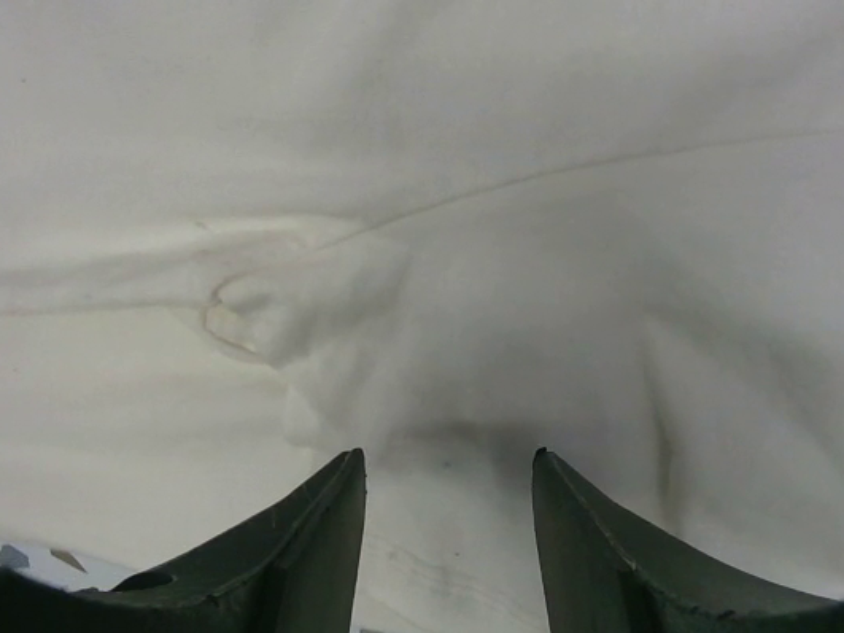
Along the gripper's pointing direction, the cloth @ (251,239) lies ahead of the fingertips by 5.8 cm.
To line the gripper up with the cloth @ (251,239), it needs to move 5.3 cm to the left.
